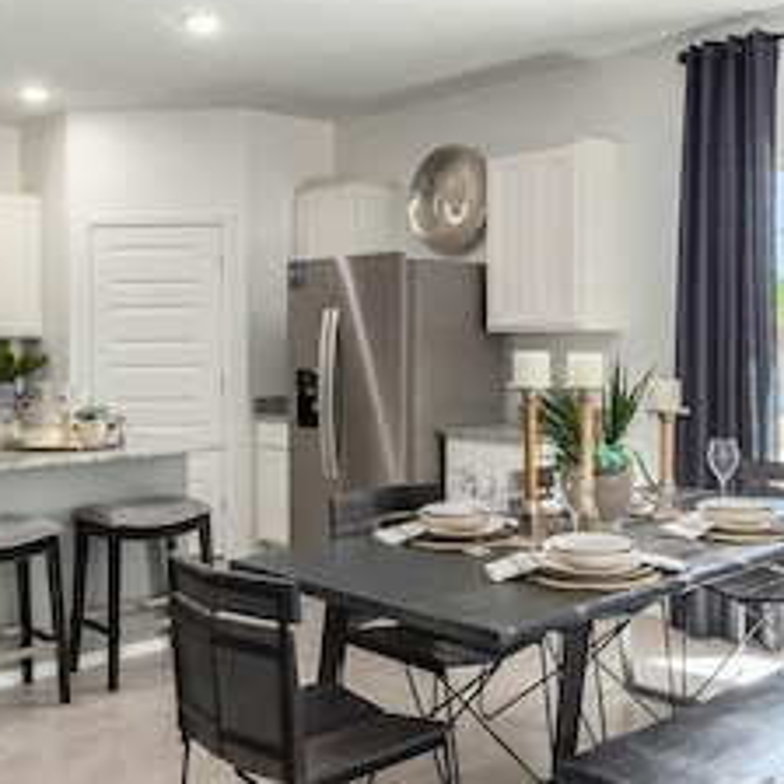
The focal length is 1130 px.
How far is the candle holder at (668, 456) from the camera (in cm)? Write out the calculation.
Edge pixels: (668, 411), (670, 516)
True span ≈ 32.1 cm
Span in pixels = sqrt((670 - 668)^2 + (516 - 411)^2) = 105 px
Distance from the camera = focal length * true span / span in pixels = 1130 * 32.1 / 105 = 345.5 cm
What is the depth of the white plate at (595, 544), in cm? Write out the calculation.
Edge pixels: (544, 542), (634, 542)
True span ≈ 22.2 cm
Span in pixels = 634 - 544 = 90 px
Distance from the camera = focal length * true span / span in pixels = 1130 * 22.2 / 90 = 278.7 cm
